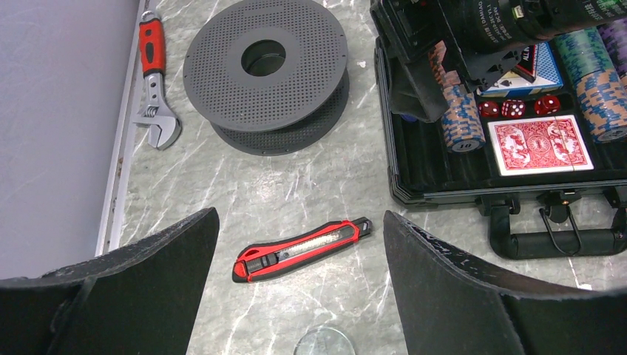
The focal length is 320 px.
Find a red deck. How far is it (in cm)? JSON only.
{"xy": [540, 144], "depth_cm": 33.8}
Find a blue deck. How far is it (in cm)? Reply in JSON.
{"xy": [546, 69], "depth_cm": 36.6}
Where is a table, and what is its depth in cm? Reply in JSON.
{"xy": [310, 186], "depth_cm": 38.5}
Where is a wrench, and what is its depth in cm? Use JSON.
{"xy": [155, 82], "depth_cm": 45.8}
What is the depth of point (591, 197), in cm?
33.8
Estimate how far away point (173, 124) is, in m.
0.423
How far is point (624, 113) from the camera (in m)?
0.317
